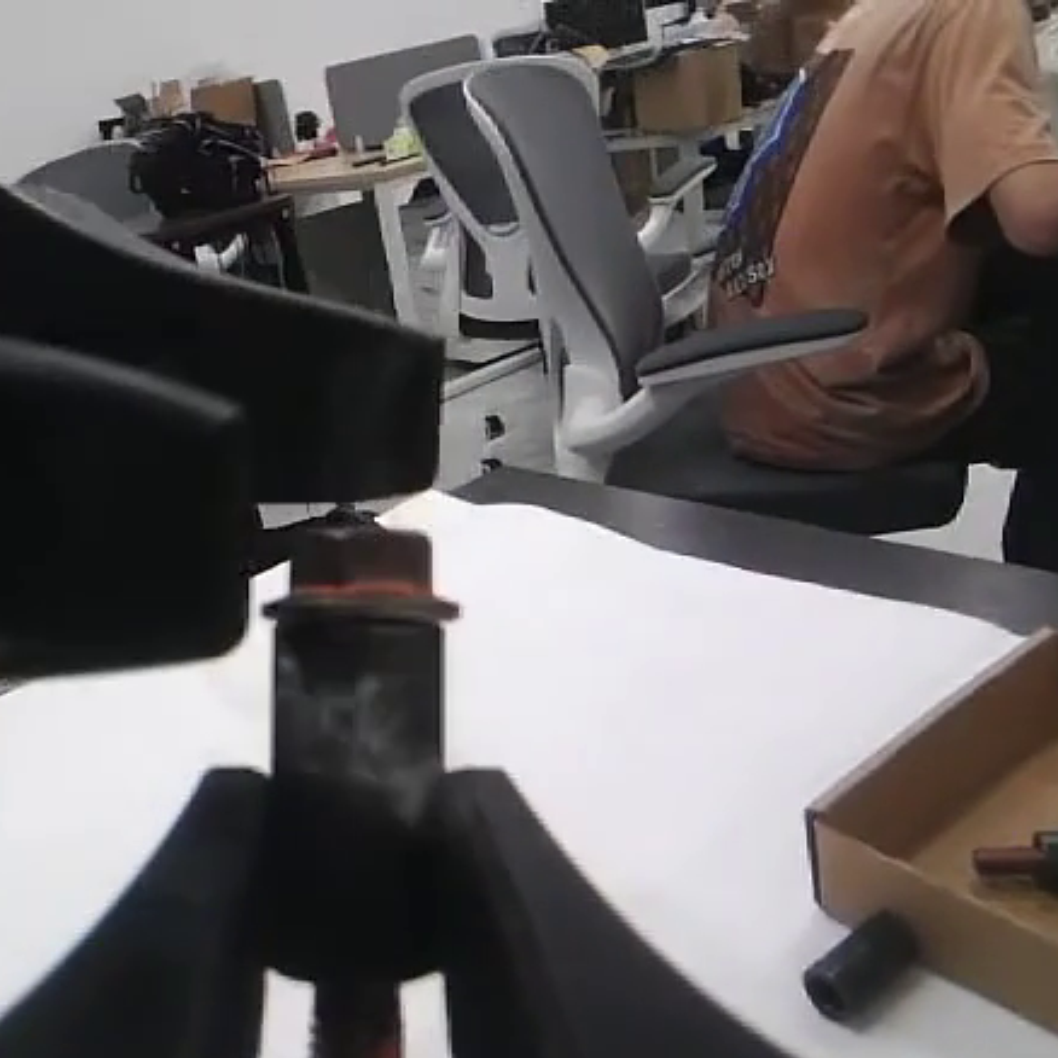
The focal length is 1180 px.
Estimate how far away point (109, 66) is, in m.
3.948
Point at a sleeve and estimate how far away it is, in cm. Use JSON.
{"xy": [986, 109], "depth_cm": 121.0}
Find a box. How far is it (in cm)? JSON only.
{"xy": [689, 90], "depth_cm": 321.3}
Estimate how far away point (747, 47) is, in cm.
341.4
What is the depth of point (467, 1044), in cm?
10.1
